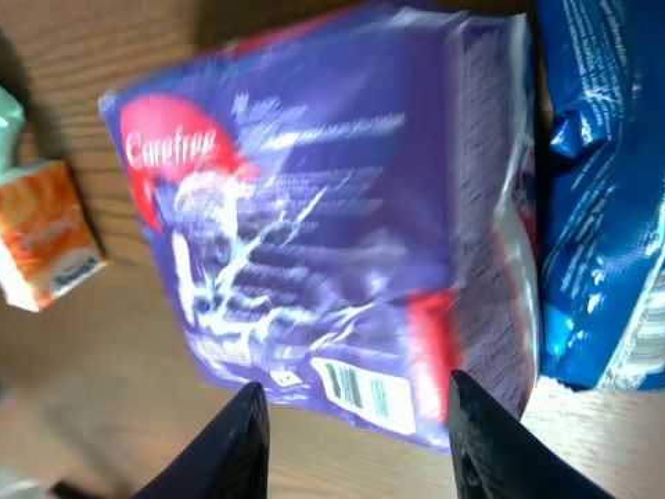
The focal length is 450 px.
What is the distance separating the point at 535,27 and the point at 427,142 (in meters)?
0.06

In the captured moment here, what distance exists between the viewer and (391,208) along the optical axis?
0.350ft

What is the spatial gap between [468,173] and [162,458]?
0.43 meters

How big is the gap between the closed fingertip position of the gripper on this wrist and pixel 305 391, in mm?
56

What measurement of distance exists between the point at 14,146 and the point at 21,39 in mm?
71

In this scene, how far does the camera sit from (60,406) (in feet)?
1.59

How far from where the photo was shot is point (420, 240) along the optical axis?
0.349 feet

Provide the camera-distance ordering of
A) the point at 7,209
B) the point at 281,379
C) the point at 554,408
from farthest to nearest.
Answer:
the point at 7,209, the point at 554,408, the point at 281,379

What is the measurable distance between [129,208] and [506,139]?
21.3 cm

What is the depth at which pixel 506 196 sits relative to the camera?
4.48 inches

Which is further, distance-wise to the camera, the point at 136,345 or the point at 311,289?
the point at 136,345

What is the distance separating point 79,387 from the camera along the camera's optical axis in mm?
431

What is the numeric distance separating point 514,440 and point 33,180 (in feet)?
0.88

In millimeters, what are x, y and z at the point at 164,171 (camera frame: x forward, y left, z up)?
(143, 53, 25)

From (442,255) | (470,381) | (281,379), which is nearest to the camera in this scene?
(470,381)

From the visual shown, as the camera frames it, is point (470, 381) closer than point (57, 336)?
Yes

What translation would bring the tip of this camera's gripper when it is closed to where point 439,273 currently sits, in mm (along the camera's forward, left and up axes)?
(13, -23, 29)

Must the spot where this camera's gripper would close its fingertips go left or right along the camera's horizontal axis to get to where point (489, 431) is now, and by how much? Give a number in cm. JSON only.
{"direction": "right", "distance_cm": 2.1}

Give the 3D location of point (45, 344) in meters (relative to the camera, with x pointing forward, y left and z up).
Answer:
(0.417, 0.263, -0.087)

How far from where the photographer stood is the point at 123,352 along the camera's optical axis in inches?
13.77

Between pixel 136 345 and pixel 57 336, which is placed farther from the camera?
pixel 57 336

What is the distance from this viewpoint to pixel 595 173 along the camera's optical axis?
115 mm

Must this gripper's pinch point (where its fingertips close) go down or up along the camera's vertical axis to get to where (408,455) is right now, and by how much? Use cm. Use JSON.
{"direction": "down", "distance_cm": 8.0}

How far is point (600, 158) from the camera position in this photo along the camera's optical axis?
0.11 metres

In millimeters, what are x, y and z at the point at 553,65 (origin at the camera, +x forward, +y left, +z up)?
(117, -59, 49)

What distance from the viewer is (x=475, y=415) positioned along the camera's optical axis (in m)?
0.07

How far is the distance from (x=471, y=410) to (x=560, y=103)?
8.8 centimetres
